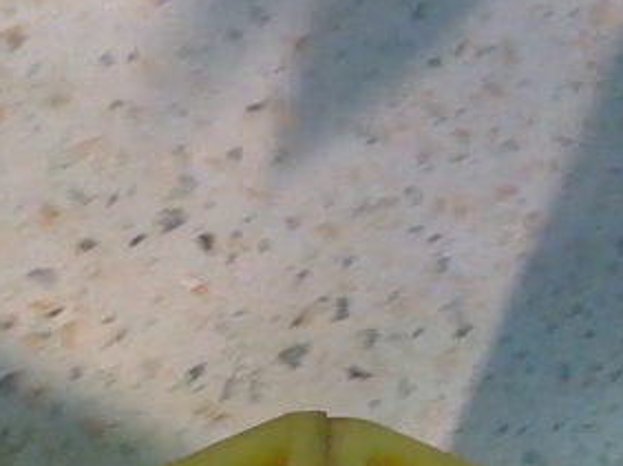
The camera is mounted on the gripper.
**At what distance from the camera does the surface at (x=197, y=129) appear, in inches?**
The surface at (x=197, y=129) sits about 4.3 inches away.

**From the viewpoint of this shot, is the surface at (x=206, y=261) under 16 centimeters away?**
Yes.

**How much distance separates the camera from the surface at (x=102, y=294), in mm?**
It's roughly 105 millimeters from the lens.

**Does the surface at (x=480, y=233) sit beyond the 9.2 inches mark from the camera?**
No.

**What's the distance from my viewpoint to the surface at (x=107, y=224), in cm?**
Depth: 10.4 centimeters.

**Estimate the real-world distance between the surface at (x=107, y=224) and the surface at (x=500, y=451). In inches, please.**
They're about 3.1 inches apart.

